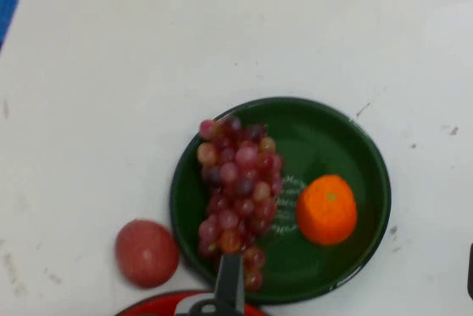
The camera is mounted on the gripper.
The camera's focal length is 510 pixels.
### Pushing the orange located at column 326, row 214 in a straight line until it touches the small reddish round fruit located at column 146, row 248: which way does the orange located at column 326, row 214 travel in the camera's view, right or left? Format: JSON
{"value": "left"}

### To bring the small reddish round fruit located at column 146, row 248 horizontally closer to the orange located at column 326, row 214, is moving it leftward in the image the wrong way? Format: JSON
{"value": "yes"}

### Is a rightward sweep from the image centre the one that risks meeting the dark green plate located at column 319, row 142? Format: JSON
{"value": "yes"}

